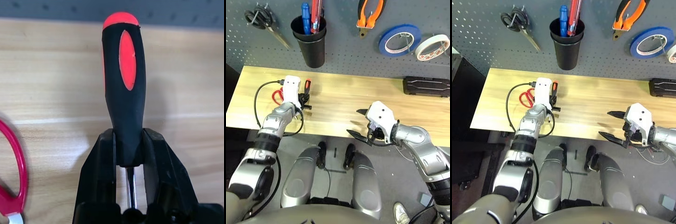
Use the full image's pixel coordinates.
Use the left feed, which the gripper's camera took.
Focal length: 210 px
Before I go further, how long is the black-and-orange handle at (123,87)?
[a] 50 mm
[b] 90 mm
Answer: [b]
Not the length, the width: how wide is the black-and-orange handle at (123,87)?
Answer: 24 mm
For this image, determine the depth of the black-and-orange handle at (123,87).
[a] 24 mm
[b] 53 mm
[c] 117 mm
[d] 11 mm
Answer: [c]
